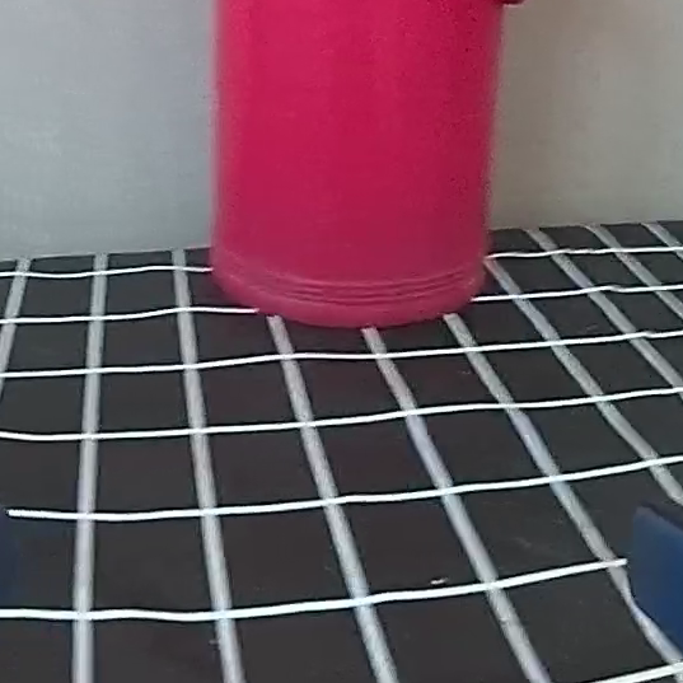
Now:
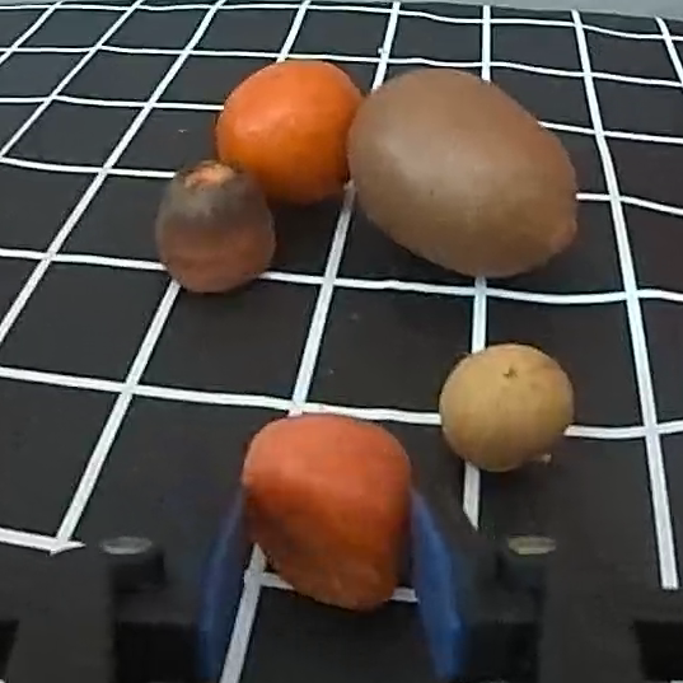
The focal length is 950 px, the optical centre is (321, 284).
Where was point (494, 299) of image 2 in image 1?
out of view
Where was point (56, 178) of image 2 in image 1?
out of view
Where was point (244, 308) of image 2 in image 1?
out of view
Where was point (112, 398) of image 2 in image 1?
out of view
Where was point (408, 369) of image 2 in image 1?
out of view
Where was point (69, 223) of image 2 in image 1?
out of view
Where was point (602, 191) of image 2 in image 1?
out of view
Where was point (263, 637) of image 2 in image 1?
out of view
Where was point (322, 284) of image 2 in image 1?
out of view
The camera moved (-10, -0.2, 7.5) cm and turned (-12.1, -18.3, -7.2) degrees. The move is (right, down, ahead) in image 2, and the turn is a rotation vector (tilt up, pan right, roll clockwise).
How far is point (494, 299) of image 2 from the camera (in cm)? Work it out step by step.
In image 1: out of view, so can't triangulate
Estimated depth ≈ 23.7 cm
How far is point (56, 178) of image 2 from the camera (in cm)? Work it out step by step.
In image 1: out of view, so can't triangulate
Estimated depth ≈ 29.0 cm
